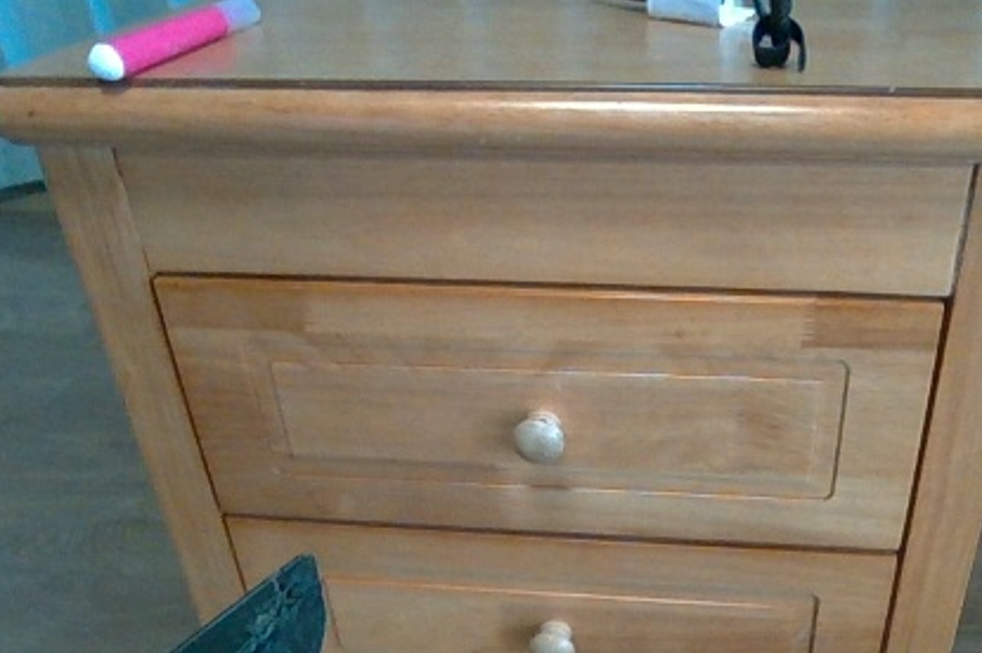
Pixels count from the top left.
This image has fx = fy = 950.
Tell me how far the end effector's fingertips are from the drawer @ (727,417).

Something like 0.356 metres.

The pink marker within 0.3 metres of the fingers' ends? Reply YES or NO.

NO

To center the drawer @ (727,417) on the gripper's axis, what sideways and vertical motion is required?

The gripper should go 0.044 metres right and 0.177 metres down.

